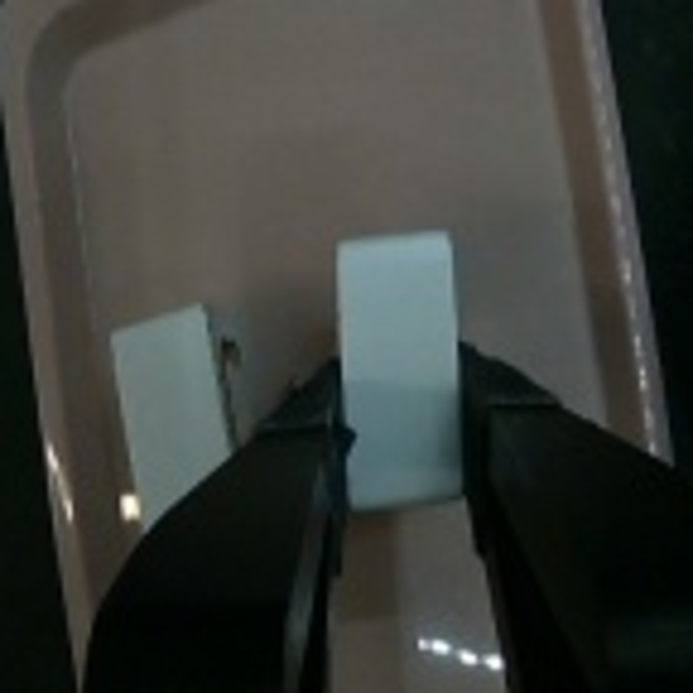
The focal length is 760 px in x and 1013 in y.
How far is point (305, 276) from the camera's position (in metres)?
0.192

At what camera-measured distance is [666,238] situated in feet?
0.626

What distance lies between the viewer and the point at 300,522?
0.091 metres

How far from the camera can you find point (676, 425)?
7.50 inches

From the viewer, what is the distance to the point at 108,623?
0.075m

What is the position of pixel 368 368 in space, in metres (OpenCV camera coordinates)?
(0.004, 0.003, 0.140)

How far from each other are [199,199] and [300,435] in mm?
95

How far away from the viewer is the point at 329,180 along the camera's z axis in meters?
0.192

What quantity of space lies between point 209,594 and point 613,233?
140 millimetres

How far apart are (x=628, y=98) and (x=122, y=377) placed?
0.441ft

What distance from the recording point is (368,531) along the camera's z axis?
0.192m

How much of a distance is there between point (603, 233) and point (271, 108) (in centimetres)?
8.7

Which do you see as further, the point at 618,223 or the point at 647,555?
the point at 618,223

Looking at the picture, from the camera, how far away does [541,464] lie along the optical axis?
0.099m

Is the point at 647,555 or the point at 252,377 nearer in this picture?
the point at 647,555

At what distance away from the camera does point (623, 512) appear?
0.283 ft

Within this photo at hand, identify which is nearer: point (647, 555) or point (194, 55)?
point (647, 555)

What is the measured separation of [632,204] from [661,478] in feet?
0.365

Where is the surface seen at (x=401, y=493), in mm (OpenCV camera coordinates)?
(10, 20, 139)

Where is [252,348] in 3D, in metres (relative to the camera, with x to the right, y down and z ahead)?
(-0.024, 0.000, 0.192)

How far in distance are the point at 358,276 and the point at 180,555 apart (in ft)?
0.217
